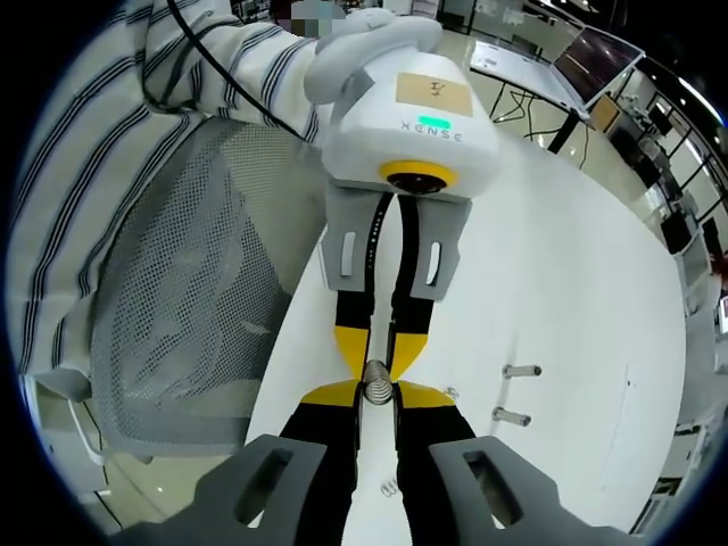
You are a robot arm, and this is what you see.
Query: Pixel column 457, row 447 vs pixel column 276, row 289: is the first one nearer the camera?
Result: Yes
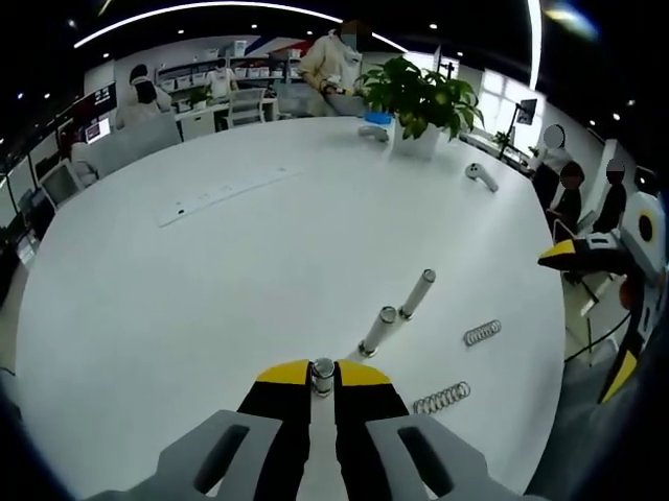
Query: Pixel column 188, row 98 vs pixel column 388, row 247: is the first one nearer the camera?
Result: No
